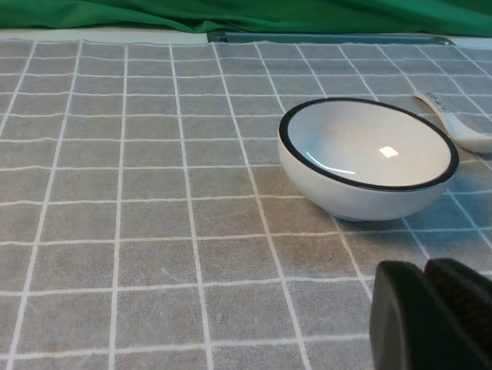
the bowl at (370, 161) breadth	111 millimeters.
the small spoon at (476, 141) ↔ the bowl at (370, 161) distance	117 millimeters.
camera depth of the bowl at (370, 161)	373 millimeters.
